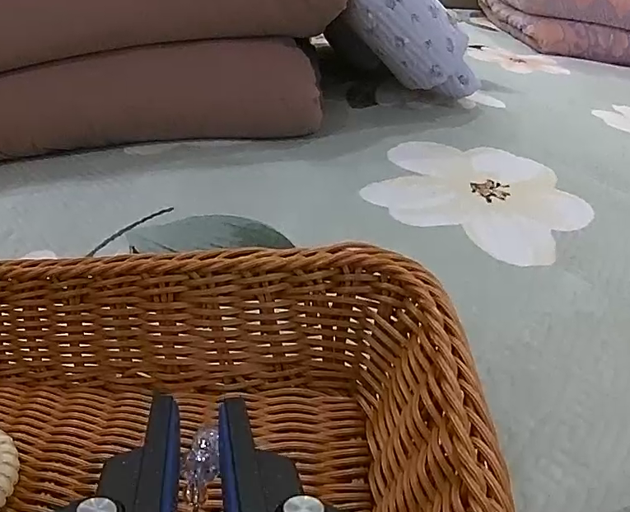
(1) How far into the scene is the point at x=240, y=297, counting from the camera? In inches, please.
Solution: ~8.6 inches
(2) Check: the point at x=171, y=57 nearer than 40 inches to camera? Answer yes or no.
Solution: yes
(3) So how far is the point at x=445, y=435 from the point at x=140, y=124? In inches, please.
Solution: ~17.9 inches
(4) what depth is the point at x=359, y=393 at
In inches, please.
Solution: ~8.6 inches
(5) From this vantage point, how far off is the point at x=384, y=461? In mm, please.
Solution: ~181 millimetres
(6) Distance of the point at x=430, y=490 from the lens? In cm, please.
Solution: ~14.5 centimetres
